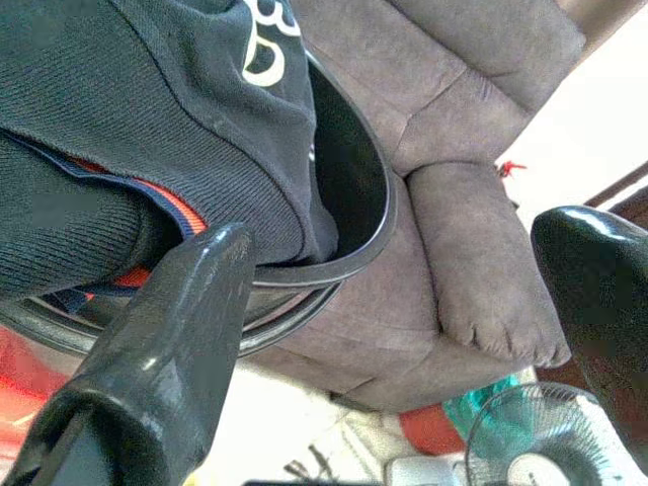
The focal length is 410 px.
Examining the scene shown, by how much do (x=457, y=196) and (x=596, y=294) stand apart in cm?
89.8

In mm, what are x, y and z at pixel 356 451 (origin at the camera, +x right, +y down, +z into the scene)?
(69, 507, 971)

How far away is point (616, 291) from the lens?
0.072m

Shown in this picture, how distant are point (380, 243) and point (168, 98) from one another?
15.8 centimetres

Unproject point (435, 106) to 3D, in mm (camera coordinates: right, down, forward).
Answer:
(253, -304, 963)

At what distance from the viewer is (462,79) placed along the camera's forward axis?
0.961 meters

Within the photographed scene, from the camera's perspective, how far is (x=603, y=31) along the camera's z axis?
40.03 inches

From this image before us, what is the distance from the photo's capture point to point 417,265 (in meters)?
0.830

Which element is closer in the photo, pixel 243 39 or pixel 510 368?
pixel 243 39

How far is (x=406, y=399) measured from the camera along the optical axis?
93.8 cm

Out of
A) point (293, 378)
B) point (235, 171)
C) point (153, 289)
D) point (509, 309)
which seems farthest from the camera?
point (293, 378)

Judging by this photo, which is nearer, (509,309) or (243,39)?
(243,39)

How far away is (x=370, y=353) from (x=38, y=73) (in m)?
0.712

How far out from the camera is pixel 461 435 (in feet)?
3.070

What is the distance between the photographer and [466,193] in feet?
3.090

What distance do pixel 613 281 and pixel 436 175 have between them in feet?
3.158

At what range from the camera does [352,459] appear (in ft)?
3.123

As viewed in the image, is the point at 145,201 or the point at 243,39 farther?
the point at 243,39

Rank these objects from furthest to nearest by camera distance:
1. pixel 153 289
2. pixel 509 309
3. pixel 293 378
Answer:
pixel 293 378 > pixel 509 309 > pixel 153 289

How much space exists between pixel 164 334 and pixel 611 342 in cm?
7.6

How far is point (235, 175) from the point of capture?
16.4 cm

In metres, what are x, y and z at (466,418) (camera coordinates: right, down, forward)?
(0.312, 0.410, 0.926)

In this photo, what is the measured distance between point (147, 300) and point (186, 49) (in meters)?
0.124
